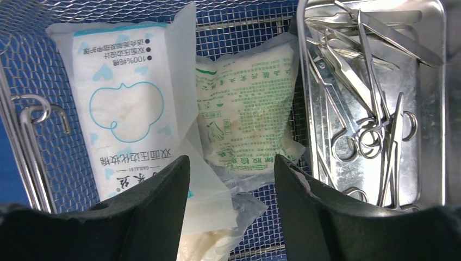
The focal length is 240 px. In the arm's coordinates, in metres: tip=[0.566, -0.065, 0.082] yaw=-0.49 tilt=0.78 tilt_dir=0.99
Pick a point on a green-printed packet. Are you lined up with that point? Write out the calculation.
Green-printed packet: at (244, 109)
Where the gripper would land if lowered straight down: (228, 152)
Offset right in the image ~ 0.011 m
Offset up in the image ~ 0.032 m
Image right, in the arm's axes = (cos(yaw), sin(yaw)) = (cos(-0.49), sin(-0.49)) = (0.882, -0.471)
Image up, in the arm's axes = (-sin(yaw), cos(yaw)) = (0.471, 0.882)
Move = offset right * image right + offset up * image up = 0.011 * (0.882, -0.471) + 0.032 * (0.471, 0.882) = (0.025, 0.023) m
Goal = tip + move = (0.566, -0.065) + (0.025, 0.023) = (0.591, -0.042) m
Distance to move = sqrt(0.025**2 + 0.023**2) = 0.034 m
Lined up (within 0.02 m)? 0.034 >= 0.02, so no
